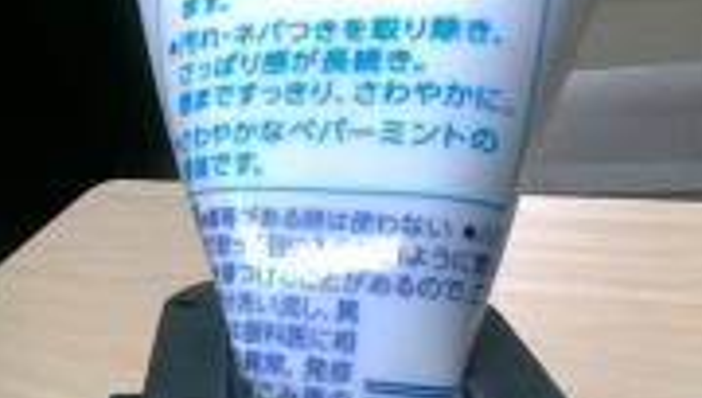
- distance from camera to the spot at (540, 325): 16.4 inches.
- direct distance the spot at (255, 200)–the spot at (337, 68): 0.5 inches.
- depth reading for the spot at (438, 189): 2.9 inches.
- the spot at (177, 239) camera distance: 23.1 inches.
- the spot at (310, 325)–the spot at (177, 239) distance: 20.6 inches.
- depth to the spot at (310, 325): 3.0 inches.
